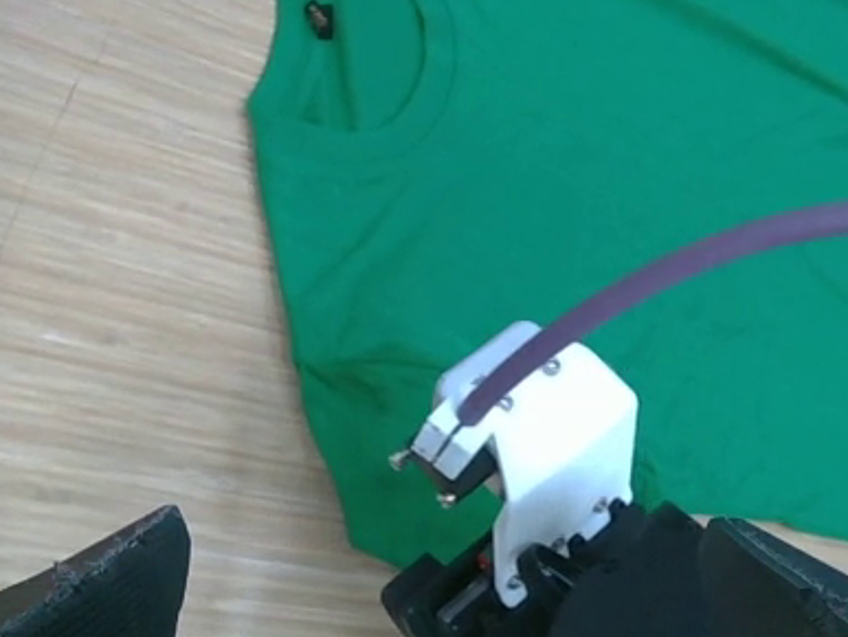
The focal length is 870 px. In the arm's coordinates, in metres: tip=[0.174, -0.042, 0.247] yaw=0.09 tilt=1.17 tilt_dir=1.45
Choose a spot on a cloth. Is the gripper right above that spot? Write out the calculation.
Cloth: pixel (515, 97)
Going straight down, the gripper lands at: (206, 600)
Gap right in the image ≈ 0.146 m
Gap up in the image ≈ 0.277 m
Image right, in the arm's axes = (cos(yaw), sin(yaw)) = (cos(0.09), sin(0.09)) = (0.996, 0.090)
Image up, in the arm's axes = (-sin(yaw), cos(yaw)) = (-0.090, 0.996)
Move = gap right * image right + gap up * image up = 0.146 * (0.996, 0.090) + 0.277 * (-0.090, 0.996) = (0.120, 0.289) m
Target = tip + move = (0.174, -0.042) + (0.120, 0.289) = (0.294, 0.247) m
Distance to move = sqrt(0.120^2 + 0.289^2) = 0.313 m
Lined up (within 0.02 m)? 0.313 >= 0.02, so no
